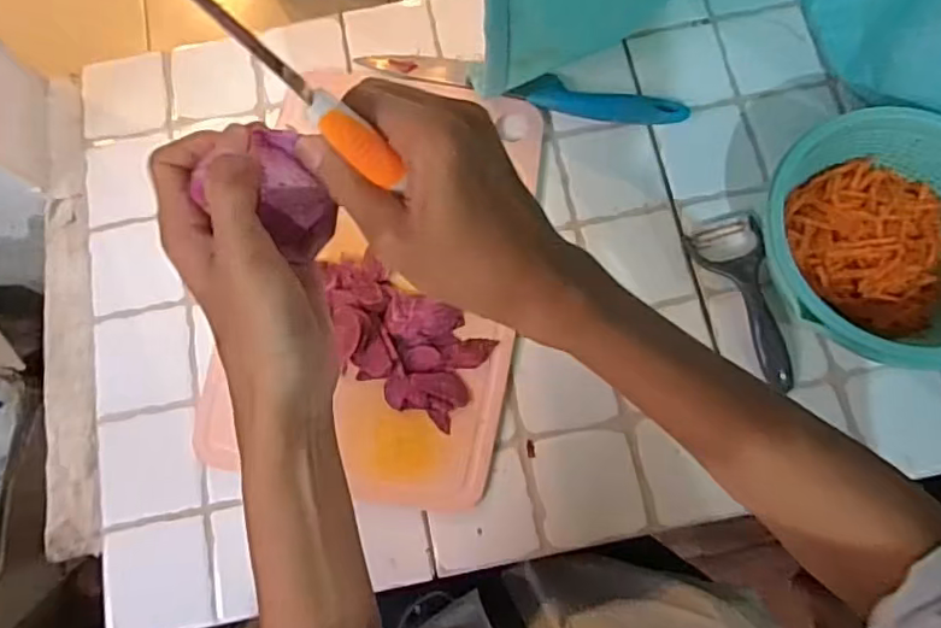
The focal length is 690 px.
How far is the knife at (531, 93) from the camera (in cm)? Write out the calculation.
Edges: (365, 57), (686, 121)
Physical span parallel to the image plane ≈ 29.2 cm
Apparent span = √((686 − 365)² + (121 − 57)²) = 327 px
Depth = focal length × physical span / apparent span = 690 × 29.2 / 327 = 61.6 cm
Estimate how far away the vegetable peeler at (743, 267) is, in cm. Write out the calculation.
Edges: (708, 220), (792, 389)
Physical span parallel to the image plane ≈ 15.0 cm
Apparent span = √((792 − 708)² + (389 − 220)²) = 189 px
Depth = focal length × physical span / apparent span = 690 × 15.0 / 189 = 54.8 cm
